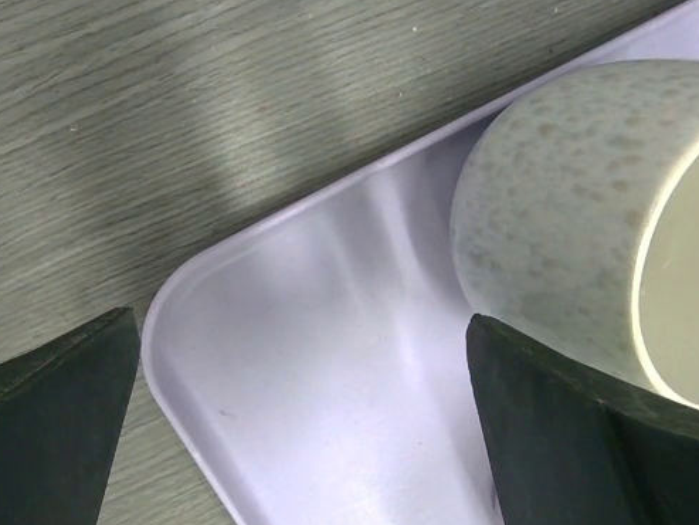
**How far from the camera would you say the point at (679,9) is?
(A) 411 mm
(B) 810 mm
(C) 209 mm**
C

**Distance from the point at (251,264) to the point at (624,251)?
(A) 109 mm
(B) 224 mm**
A

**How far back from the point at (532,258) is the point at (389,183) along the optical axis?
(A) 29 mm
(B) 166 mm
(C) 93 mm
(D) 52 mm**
D

